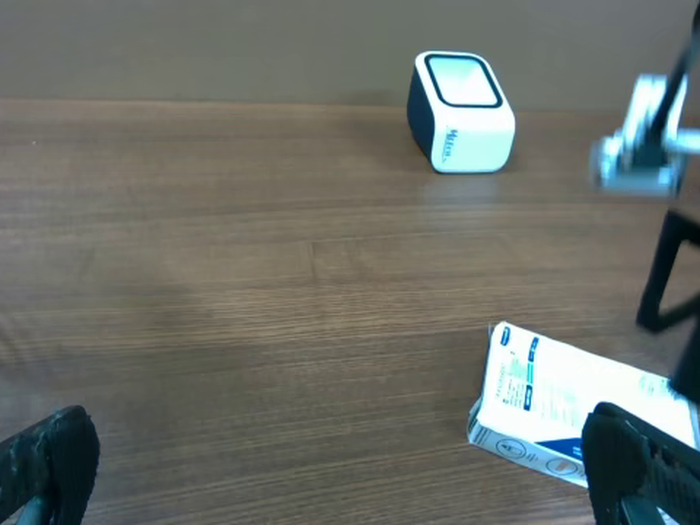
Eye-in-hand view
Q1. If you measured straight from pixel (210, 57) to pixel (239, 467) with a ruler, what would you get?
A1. about 47 centimeters

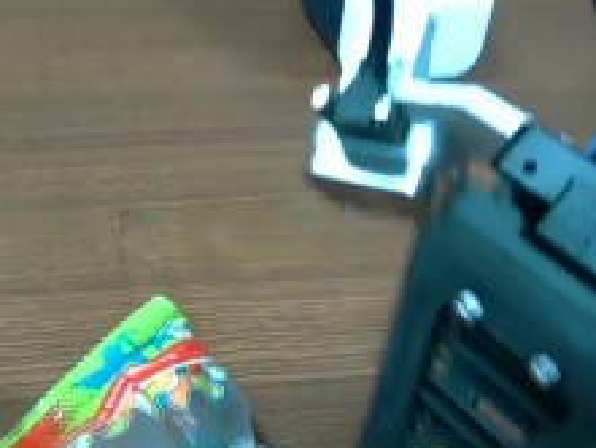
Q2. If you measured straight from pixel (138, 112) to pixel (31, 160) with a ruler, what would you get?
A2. about 7 centimeters

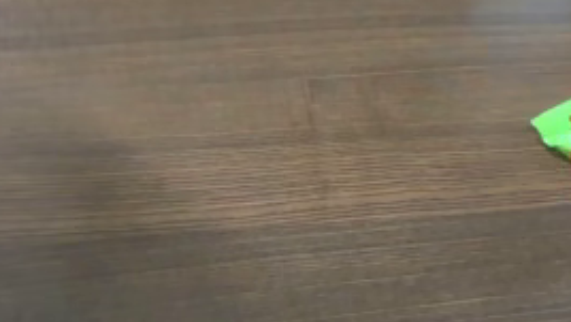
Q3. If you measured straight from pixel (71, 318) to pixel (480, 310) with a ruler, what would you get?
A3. about 16 centimeters

